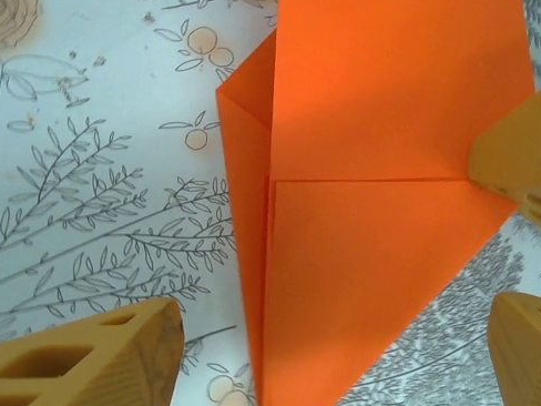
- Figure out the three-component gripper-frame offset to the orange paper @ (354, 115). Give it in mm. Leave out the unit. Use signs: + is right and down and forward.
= [7, -23, 63]
